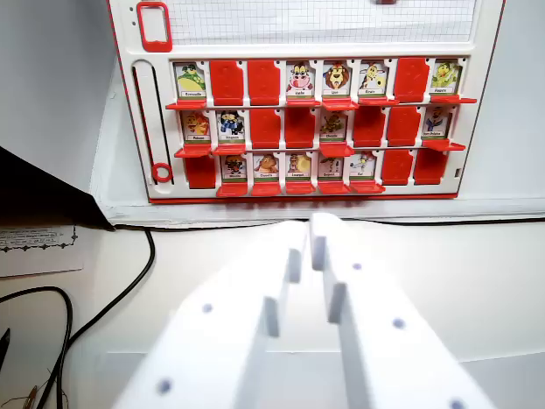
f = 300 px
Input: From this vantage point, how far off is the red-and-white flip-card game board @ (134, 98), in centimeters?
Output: 26.1
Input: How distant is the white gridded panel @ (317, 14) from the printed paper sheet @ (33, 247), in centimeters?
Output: 33.8
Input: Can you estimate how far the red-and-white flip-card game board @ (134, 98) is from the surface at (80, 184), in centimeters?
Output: 9.4
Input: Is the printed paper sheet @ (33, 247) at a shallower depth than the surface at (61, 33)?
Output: No.
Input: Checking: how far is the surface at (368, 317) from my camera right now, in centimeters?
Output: 6.1
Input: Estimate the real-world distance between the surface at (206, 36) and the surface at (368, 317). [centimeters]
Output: 25.3
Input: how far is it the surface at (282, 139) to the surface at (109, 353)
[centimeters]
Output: 23.9
